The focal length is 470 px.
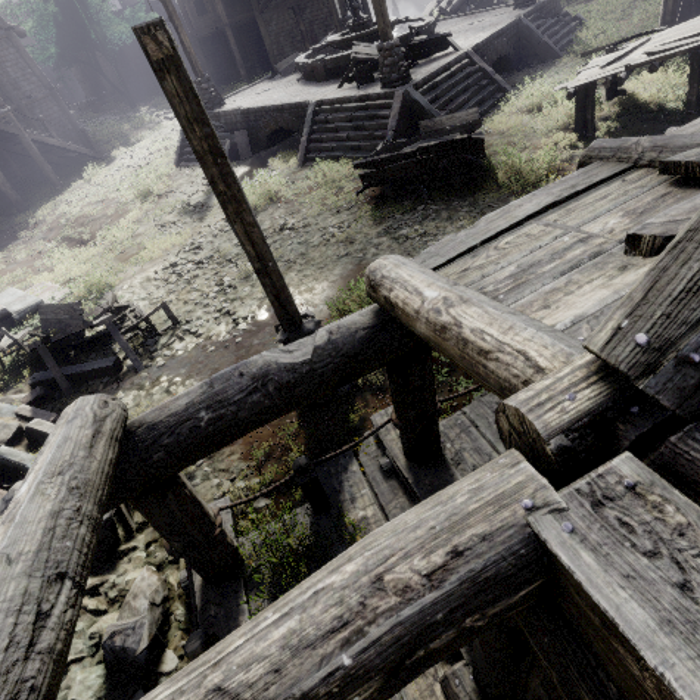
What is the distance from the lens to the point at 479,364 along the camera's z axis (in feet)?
7.33

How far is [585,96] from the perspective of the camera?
34.3 ft

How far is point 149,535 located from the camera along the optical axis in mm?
6205

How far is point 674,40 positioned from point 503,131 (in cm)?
446

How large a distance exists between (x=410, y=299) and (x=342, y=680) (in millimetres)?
2010

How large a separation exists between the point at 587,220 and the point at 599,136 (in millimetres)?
10054

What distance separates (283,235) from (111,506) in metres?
9.30

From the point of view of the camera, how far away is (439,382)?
6560 mm

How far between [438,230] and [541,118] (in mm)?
6140

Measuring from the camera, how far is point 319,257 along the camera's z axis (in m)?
10.5

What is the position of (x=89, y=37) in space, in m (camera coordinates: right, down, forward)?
(-18.73, -22.73, 34.60)

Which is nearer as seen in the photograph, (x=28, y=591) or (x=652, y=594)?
(x=652, y=594)

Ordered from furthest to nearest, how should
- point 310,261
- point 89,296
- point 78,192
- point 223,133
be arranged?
point 78,192, point 223,133, point 89,296, point 310,261

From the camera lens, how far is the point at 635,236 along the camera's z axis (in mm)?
2070

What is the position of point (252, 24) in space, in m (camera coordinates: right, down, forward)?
(-7.21, -24.66, 35.05)

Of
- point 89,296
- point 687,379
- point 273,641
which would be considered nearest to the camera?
point 687,379

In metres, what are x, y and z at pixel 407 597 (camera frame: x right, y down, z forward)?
(0.17, 0.70, 1.37)

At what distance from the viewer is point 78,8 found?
3360 cm

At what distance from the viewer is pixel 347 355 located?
12.0 feet

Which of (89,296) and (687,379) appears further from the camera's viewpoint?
(89,296)

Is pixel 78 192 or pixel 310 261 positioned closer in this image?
pixel 310 261

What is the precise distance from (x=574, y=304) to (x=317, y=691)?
1.94 m

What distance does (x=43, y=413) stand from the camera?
28.6ft
